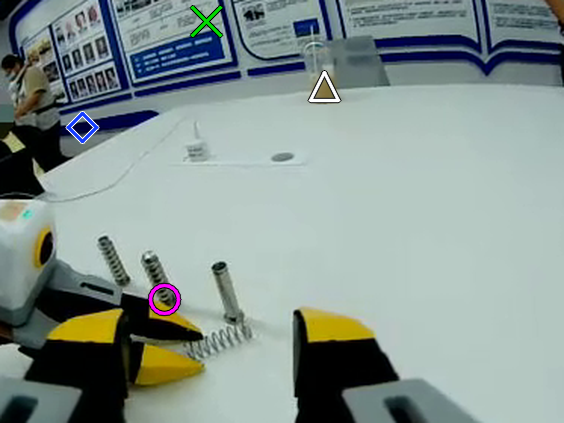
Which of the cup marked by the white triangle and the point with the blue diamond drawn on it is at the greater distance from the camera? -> the point with the blue diamond drawn on it
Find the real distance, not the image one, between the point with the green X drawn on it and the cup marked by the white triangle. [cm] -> 181.9 cm
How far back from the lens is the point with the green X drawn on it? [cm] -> 208.9 cm
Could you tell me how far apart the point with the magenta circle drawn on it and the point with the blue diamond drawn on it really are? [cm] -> 389.6 cm
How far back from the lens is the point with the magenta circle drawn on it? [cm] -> 26.6 cm
